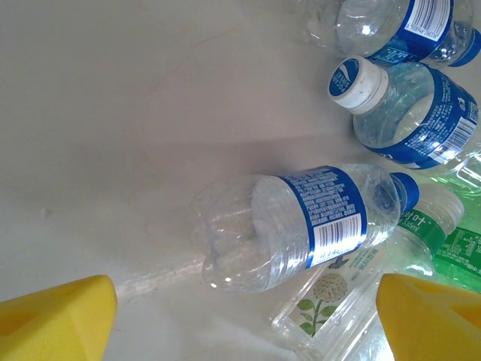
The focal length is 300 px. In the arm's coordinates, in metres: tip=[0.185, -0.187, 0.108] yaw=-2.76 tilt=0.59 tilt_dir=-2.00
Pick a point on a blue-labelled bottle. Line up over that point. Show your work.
Blue-labelled bottle: pixel (415, 118)
Going straight down, the gripper lands at: (177, 231)
Error right in the image ≈ 0.129 m
Error up in the image ≈ 0.066 m
Image right, in the arm's axes = (cos(yaw), sin(yaw)) = (cos(-2.76), sin(-2.76)) = (-0.928, -0.372)
Image up, in the arm's axes = (-sin(yaw), cos(yaw)) = (0.372, -0.928)
Move = error right × image right + error up × image up = 0.129 × (-0.928, -0.372) + 0.066 × (0.372, -0.928) = (-0.095, -0.109) m
Target = tip + move = (0.185, -0.187) + (-0.095, -0.109) = (0.090, -0.296) m
Distance to move = √((-0.095)² + (-0.109)²) = 0.145 m
Lined up before the move (within 0.02 m)? 0.145 ≥ 0.02, so no
